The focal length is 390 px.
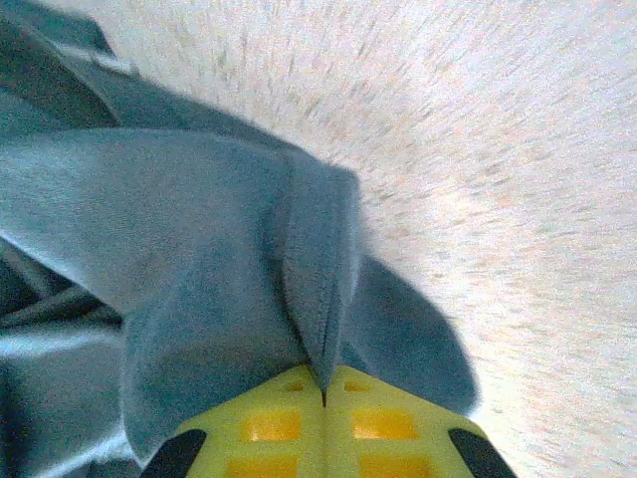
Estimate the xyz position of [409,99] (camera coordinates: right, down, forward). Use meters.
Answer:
(0.047, -0.075, 0.204)

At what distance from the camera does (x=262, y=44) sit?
0.674ft

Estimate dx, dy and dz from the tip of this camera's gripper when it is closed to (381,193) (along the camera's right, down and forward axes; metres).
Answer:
(0.030, -0.060, 0.107)

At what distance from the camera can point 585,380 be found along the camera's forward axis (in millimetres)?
193

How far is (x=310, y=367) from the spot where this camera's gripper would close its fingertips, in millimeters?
8

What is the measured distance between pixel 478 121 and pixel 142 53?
0.593 feet

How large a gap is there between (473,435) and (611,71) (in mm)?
229

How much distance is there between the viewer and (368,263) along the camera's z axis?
19.6 cm

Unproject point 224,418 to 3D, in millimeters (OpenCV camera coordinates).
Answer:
(-17, 30, 67)

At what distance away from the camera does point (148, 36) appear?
20.6cm

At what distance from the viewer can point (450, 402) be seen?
178mm

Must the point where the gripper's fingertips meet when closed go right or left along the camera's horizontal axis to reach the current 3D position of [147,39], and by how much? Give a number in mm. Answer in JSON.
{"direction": "left", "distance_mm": 93}

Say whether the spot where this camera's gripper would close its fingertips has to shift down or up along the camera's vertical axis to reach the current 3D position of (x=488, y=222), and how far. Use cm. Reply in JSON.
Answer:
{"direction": "up", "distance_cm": 4.5}

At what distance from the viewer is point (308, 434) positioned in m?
0.063

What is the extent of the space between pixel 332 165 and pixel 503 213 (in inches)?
3.58

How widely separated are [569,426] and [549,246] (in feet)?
0.295

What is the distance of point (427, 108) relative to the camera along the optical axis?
0.667 feet

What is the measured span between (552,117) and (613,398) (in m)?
0.147

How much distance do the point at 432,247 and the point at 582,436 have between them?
11.9 centimetres

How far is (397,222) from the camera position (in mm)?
199

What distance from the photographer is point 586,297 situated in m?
0.196

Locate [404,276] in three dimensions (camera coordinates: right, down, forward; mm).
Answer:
(43, 17, 197)
